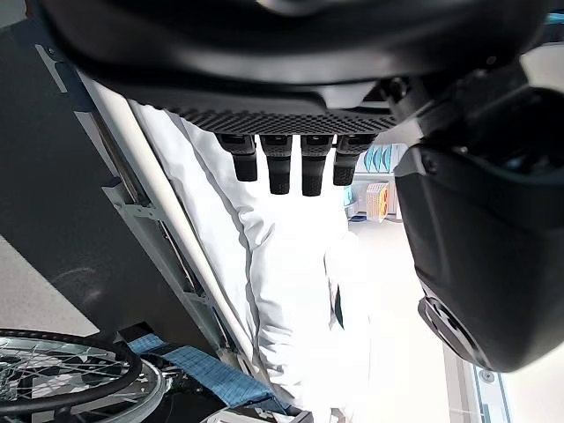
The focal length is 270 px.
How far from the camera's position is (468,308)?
0.07 m

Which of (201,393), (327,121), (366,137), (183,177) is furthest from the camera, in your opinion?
(201,393)

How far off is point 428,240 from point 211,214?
0.40 metres

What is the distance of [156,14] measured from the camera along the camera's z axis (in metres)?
0.04

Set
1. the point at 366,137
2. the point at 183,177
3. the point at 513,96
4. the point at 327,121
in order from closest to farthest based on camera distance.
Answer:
the point at 513,96 → the point at 327,121 → the point at 366,137 → the point at 183,177

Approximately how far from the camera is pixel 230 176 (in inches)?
16.14

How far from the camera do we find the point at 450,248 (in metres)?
0.07

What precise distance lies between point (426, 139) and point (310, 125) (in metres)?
0.03

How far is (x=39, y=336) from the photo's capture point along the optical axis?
0.53m

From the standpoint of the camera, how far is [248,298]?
1.834ft

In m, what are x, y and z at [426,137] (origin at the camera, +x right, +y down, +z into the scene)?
(0.032, -0.020, 0.065)

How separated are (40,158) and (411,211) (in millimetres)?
870

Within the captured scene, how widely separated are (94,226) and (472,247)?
0.94 meters

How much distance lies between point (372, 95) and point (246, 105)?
0.03m

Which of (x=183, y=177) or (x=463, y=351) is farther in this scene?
(x=183, y=177)

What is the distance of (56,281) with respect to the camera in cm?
69.8

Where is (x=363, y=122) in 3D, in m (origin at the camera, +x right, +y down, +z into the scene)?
(0.019, -0.027, 0.073)

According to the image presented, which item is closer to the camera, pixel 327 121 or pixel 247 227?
pixel 327 121

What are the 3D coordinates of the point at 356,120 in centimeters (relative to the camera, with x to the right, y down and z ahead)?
(1.6, -2.7, 7.1)

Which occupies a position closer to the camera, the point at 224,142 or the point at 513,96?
the point at 513,96

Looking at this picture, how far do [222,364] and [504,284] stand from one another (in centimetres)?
66.6

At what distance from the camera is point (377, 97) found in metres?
0.06

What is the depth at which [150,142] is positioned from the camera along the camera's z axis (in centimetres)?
35.3
